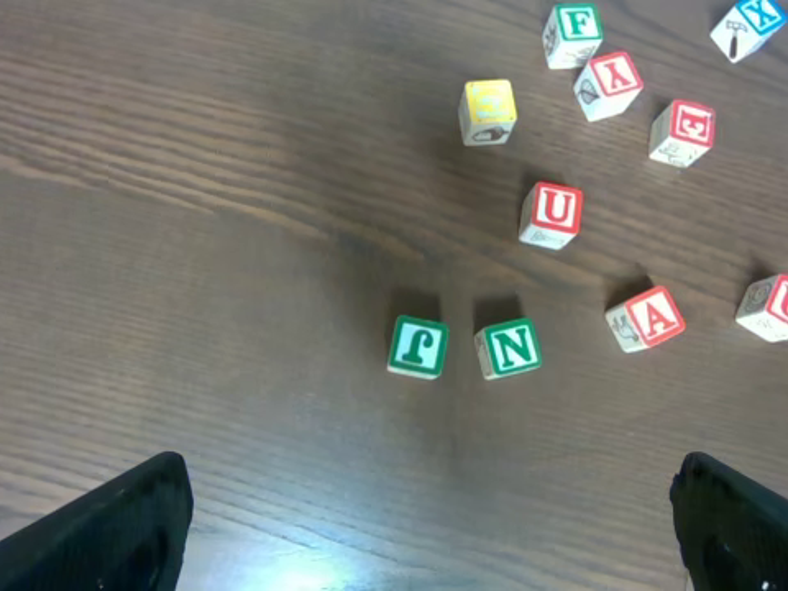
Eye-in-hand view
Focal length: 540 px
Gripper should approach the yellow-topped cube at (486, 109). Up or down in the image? Up.
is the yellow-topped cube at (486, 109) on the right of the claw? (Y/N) Y.
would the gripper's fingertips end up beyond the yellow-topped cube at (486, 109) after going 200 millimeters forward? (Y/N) N.
